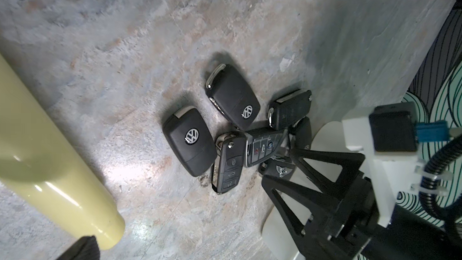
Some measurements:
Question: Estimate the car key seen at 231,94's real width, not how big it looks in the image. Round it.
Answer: 3 centimeters

